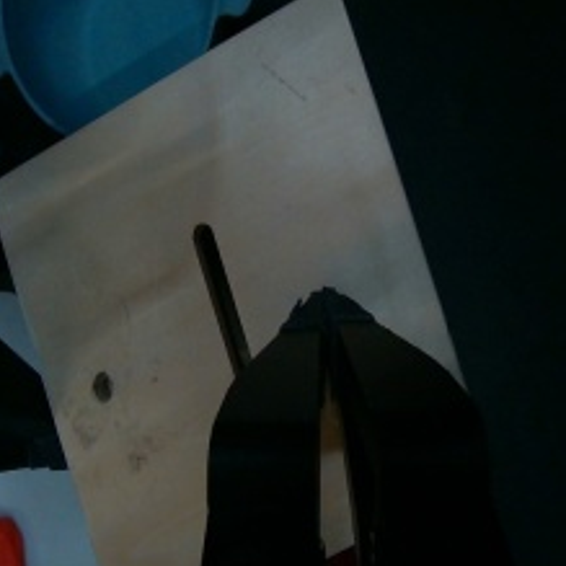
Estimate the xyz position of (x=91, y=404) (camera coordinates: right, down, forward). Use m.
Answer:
(-0.068, 0.032, 0.148)

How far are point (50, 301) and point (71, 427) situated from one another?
35 mm

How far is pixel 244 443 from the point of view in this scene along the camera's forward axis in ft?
0.24

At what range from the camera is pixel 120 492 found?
0.483ft

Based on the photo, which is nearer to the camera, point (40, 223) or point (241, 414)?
point (241, 414)

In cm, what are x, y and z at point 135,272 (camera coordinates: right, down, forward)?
(-5.3, -0.3, 14.7)

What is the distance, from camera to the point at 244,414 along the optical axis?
79 mm

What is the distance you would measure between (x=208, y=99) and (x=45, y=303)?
8.0cm

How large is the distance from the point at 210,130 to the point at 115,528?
4.40 inches

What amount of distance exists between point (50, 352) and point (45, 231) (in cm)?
3.3

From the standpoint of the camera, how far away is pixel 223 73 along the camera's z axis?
0.14 meters

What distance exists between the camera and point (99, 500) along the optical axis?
14.7 centimetres

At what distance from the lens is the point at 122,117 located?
147 mm

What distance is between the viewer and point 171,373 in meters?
0.15

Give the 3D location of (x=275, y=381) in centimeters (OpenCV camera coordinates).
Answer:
(-0.2, 1.6, 8.8)

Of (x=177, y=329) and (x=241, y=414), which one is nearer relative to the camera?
(x=241, y=414)

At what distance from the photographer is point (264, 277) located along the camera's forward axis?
5.72 inches

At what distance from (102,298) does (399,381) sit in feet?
0.36

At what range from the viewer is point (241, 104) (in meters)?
0.14

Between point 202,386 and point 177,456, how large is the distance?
2.1 cm
